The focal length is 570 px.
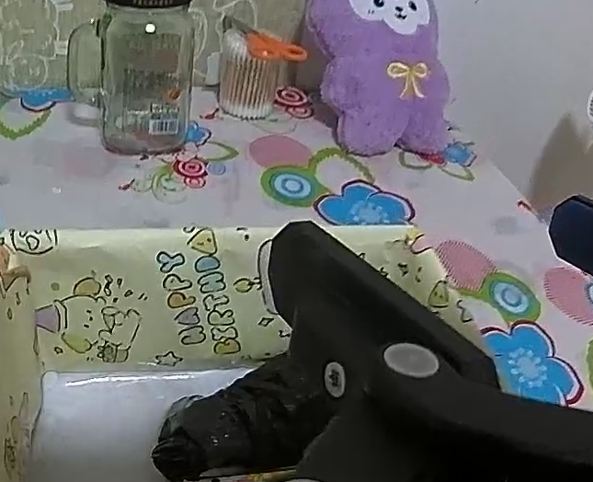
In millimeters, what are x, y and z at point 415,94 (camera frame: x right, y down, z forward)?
(113, -129, 501)

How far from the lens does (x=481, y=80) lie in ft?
2.311

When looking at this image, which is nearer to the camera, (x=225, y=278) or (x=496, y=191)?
(x=225, y=278)

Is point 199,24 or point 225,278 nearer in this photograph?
point 225,278

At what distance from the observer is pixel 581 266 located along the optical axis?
0.149 m

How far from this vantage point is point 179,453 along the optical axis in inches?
8.59

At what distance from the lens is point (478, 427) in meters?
0.061

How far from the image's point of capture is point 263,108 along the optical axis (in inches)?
21.18

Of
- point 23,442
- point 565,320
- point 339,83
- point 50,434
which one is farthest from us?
point 339,83

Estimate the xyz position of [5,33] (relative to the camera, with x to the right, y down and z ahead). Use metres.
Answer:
(-0.278, -0.204, 0.474)

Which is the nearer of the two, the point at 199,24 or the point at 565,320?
the point at 565,320

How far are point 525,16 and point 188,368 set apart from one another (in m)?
0.638

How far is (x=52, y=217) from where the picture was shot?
0.373 meters

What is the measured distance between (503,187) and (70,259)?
0.421m

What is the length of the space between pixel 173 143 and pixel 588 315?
36.4cm

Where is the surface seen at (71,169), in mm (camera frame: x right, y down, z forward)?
(-178, -56, 422)

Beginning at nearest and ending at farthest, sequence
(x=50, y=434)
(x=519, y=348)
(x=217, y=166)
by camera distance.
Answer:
(x=50, y=434) → (x=519, y=348) → (x=217, y=166)

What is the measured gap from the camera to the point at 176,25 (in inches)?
15.73

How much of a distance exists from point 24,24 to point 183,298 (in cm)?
39.1

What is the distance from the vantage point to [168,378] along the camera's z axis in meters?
0.272

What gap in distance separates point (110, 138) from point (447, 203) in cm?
29.0

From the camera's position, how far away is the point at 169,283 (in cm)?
23.9

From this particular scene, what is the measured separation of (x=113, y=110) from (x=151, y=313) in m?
0.236
